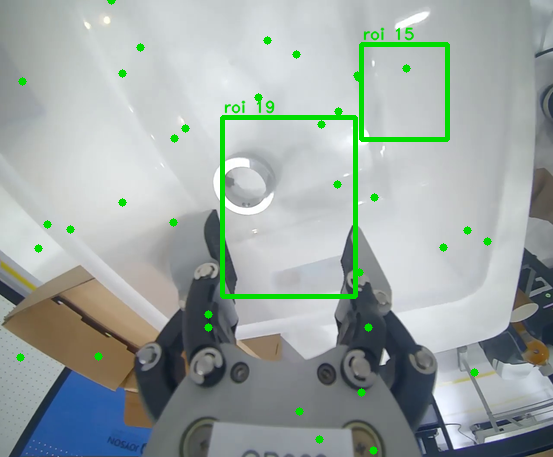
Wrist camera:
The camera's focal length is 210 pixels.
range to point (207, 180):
17.9 cm.
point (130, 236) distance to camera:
21.9 cm.
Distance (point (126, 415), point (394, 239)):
51.6 cm.
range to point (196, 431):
4.9 cm.
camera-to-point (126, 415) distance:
33.5 cm.
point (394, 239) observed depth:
20.6 cm.
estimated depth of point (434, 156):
15.9 cm.
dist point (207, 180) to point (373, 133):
13.8 cm.
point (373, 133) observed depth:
15.3 cm.
